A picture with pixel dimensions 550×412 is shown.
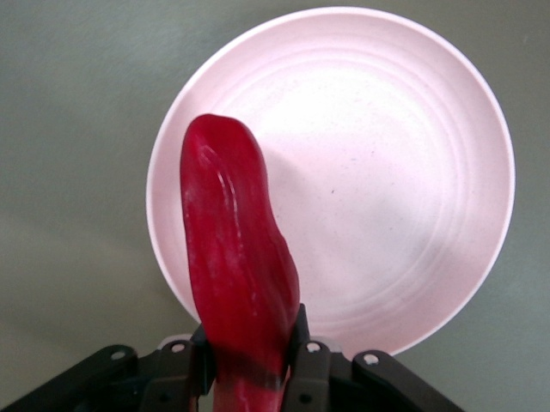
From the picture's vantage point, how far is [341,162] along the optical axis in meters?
0.194

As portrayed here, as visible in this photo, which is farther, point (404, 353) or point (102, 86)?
point (404, 353)

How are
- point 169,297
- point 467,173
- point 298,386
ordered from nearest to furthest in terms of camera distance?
point 298,386 → point 467,173 → point 169,297

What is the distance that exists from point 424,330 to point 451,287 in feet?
0.102

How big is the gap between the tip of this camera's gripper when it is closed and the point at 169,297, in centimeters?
7.8

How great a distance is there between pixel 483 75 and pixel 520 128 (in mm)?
42

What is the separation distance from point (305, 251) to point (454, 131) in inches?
4.33

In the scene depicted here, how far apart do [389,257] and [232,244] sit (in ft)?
0.450

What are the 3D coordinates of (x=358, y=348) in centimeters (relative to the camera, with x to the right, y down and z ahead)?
(5.1, 8.7, 20.9)

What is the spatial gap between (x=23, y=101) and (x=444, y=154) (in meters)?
0.238

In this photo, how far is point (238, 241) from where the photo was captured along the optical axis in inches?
4.10

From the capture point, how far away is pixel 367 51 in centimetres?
17.5

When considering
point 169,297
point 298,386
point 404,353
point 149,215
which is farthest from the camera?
point 404,353

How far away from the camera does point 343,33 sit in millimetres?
168

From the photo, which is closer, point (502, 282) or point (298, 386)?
point (298, 386)

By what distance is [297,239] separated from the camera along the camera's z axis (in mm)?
203

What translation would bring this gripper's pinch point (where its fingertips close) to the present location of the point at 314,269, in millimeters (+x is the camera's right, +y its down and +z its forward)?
(34, -25, 44)

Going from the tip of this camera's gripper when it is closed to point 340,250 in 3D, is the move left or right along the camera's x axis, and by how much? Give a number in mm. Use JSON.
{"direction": "right", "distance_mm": 49}

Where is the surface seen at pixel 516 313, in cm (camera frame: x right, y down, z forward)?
(17.1, 7.5, 23.7)

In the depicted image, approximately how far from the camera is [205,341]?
12.6cm

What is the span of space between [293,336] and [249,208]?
5.8 centimetres

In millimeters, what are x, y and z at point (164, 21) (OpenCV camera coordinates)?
(-60, -100, 176)

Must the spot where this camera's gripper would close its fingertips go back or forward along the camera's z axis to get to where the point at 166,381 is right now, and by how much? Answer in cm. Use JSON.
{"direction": "back", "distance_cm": 7.2}

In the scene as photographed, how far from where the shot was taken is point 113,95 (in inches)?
7.20

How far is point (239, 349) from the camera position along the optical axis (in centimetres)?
11.5

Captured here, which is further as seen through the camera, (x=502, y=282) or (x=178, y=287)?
(x=502, y=282)

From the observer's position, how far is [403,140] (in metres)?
0.192
